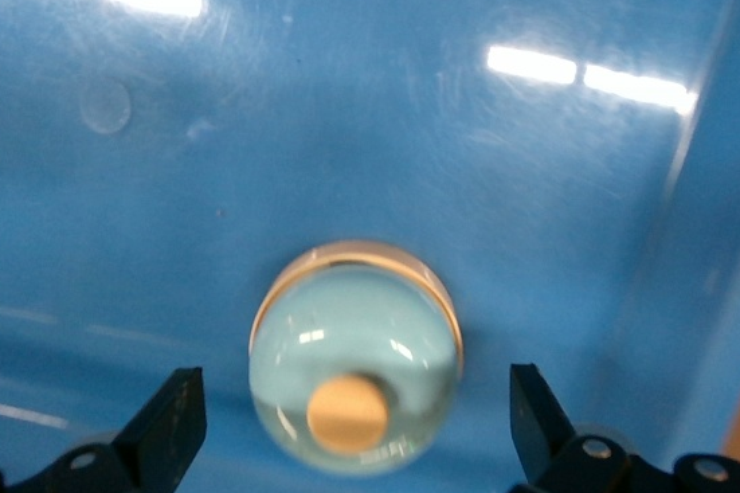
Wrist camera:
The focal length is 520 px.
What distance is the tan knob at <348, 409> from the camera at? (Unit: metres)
Roughly 0.124 m from the viewpoint.
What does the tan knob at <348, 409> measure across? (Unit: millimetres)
20 mm, roughly.
